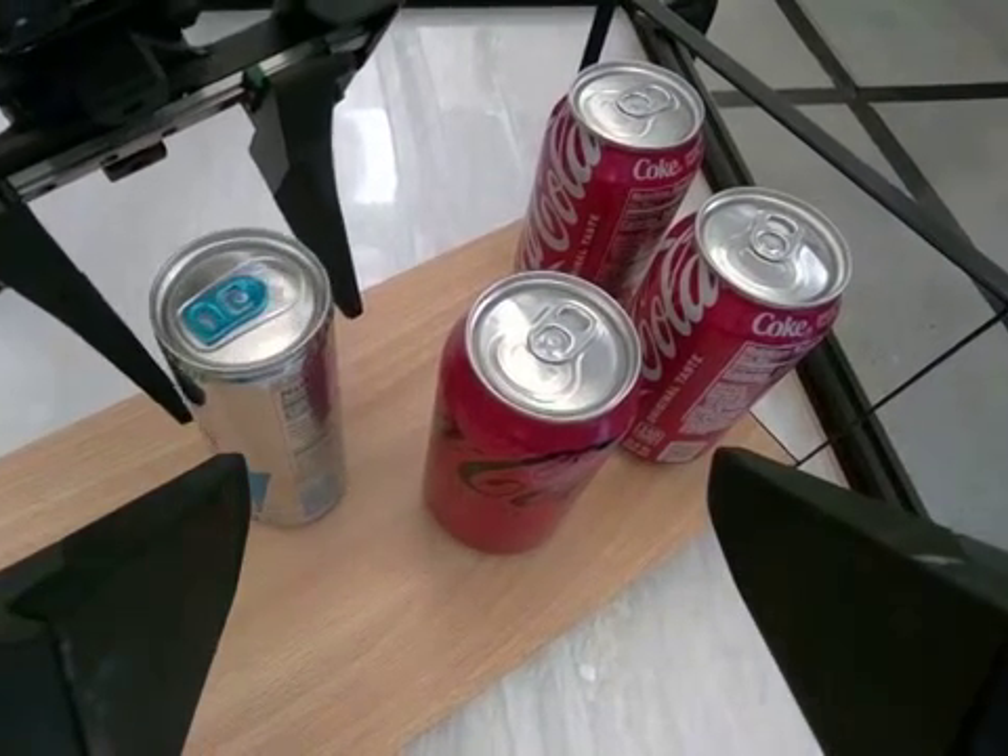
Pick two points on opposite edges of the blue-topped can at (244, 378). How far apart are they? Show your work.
Physical size ≈ 4.6 cm
Opposite edges: (183, 384), (335, 371)
Apparent size = √((335 − 183)² + (384 − 371)²) = 153 px
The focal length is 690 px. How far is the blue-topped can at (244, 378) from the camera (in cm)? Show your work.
Depth = focal length × physical size / apparent size = 690 × 4.6 / 153 = 20.7 cm
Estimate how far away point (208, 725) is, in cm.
25.4
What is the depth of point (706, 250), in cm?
23.3
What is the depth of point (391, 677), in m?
0.267
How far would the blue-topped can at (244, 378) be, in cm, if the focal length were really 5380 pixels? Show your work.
Depth = focal length × physical size / apparent size = 5380 × 4.6 / 153 = 161.8 cm
